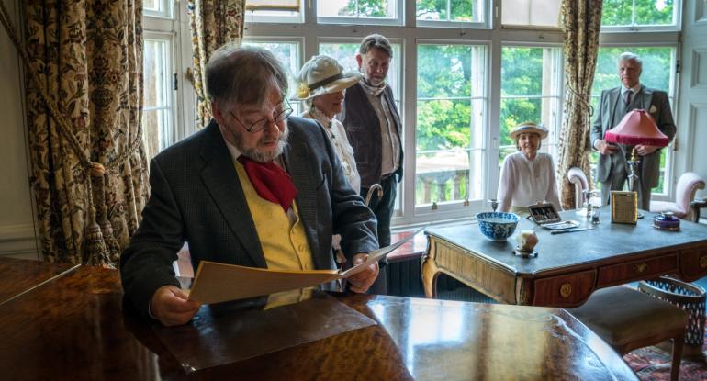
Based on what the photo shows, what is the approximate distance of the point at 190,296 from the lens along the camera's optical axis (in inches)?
39.8

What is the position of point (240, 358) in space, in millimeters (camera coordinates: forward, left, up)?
(986, 182, -270)

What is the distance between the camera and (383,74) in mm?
3346

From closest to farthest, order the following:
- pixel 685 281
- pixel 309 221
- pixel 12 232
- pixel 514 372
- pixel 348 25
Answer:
pixel 514 372
pixel 309 221
pixel 12 232
pixel 685 281
pixel 348 25

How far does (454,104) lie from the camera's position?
4426 millimetres

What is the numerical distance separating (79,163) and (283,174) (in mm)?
1258

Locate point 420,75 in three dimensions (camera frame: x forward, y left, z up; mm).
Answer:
(4250, -462, 796)

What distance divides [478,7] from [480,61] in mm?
385

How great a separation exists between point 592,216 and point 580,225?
0.39ft

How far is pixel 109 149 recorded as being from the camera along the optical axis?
98.7 inches

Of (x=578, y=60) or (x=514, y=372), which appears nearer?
(x=514, y=372)

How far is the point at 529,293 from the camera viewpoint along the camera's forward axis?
8.16 ft

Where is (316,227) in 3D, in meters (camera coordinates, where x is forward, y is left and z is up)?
(1.58, 0.10, -0.09)

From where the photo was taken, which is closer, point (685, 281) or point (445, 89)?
point (685, 281)

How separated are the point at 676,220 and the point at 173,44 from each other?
9.13 feet

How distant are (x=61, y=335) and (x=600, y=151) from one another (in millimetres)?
4213

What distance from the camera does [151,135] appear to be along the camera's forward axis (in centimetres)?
320

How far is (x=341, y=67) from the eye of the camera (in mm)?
2896

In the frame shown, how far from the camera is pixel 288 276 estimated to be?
1.06 metres

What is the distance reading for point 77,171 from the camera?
2.40m

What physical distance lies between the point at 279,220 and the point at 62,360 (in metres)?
0.63

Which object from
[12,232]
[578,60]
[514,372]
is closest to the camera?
[514,372]

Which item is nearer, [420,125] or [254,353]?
[254,353]
